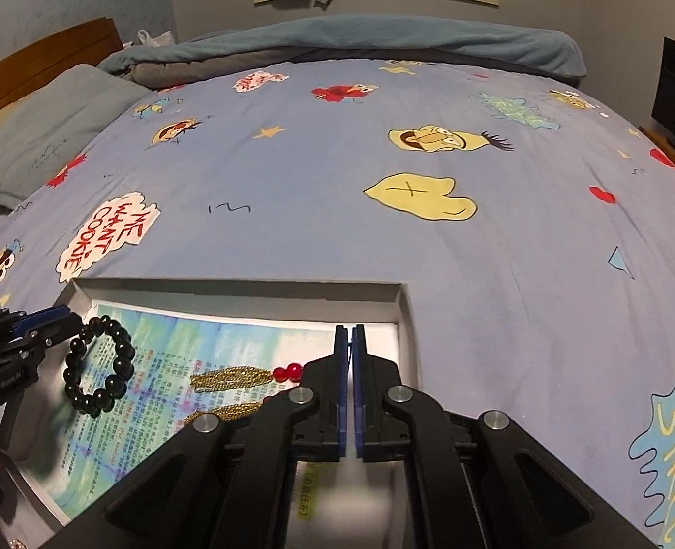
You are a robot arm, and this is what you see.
The scene depth at the spot at pixel (581, 411) is 11.6 cm.
Seen from the camera, the spot at pixel (225, 291) lies at a depth of 17.6 cm.
Of the spot at pixel (396, 408) and the spot at pixel (342, 122), the one sitting further away is the spot at pixel (342, 122).
Looking through the camera, the spot at pixel (481, 50) is about 65.0 cm away.
